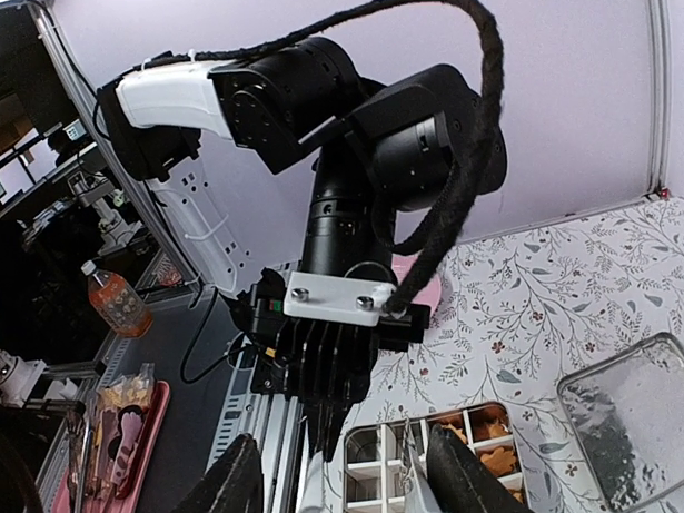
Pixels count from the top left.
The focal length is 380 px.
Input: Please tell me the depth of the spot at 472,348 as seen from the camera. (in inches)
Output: about 19.0 inches
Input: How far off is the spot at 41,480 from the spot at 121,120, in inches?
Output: about 28.4 inches
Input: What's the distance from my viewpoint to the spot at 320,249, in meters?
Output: about 0.217 meters
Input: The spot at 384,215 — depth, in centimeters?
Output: about 22.2 centimeters
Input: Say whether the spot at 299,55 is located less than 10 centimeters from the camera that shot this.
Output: no
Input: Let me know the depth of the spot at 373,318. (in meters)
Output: about 0.133 meters
